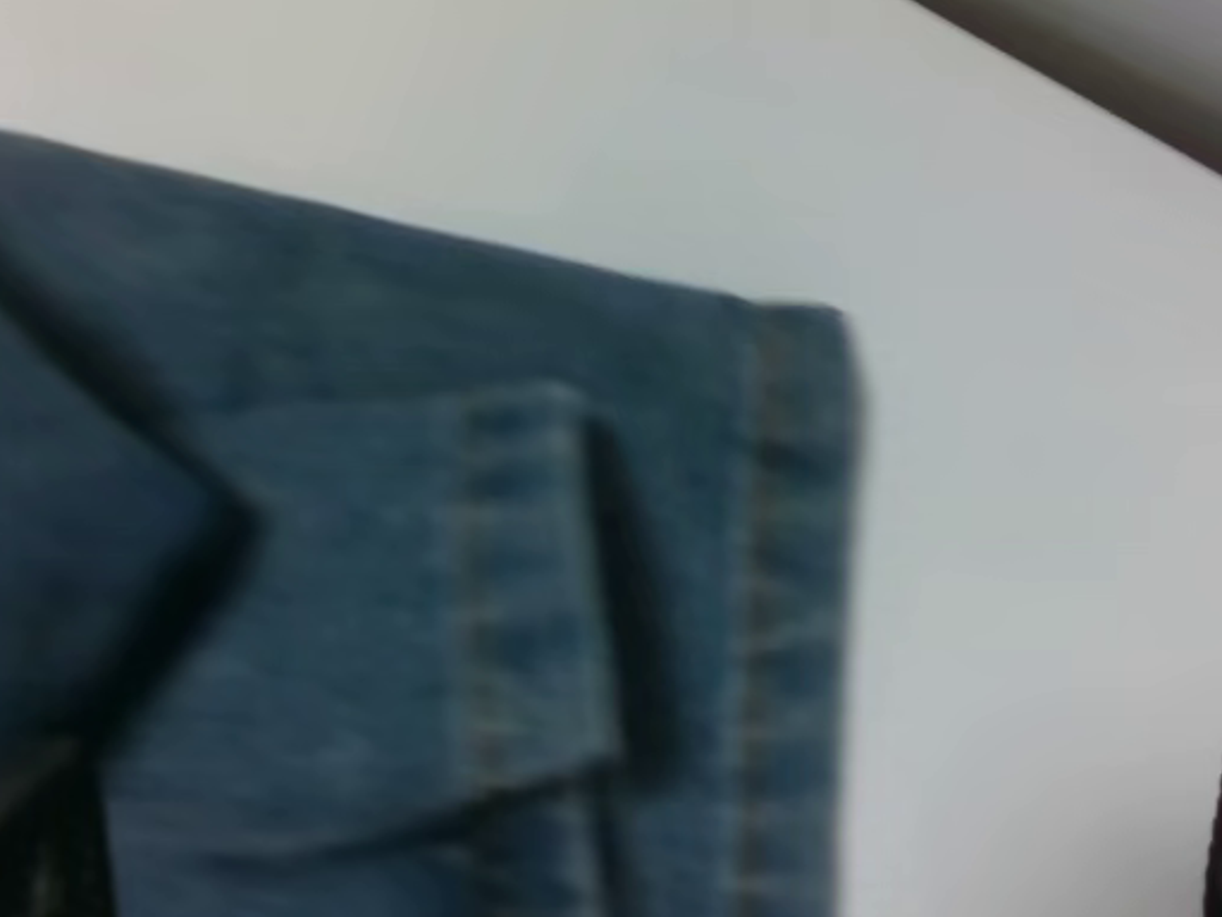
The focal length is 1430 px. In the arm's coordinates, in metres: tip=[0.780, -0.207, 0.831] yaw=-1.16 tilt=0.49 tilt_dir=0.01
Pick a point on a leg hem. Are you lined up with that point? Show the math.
Leg hem: at (533, 662)
Going straight down, the gripper lands at: (523, 719)
Offset right in the image ≈ 0.001 m
Offset up in the image ≈ 0.008 m
Image right, in the arm's axes = (cos(yaw), sin(yaw)) = (cos(-1.16), sin(-1.16)) = (0.399, -0.917)
Image up, in the arm's axes = (-sin(yaw), cos(yaw)) = (0.917, 0.399)
Move = offset right × image right + offset up × image up = 0.001 × (0.399, -0.917) + 0.008 × (0.917, 0.399) = (0.008, 0.002) m
Target = tip + move = (0.780, -0.207) + (0.008, 0.002) = (0.788, -0.205) m
Distance to move = √(0.008² + 0.002²) = 0.008 m
Lined up (within 0.02 m)? 0.008 < 0.02, so yes
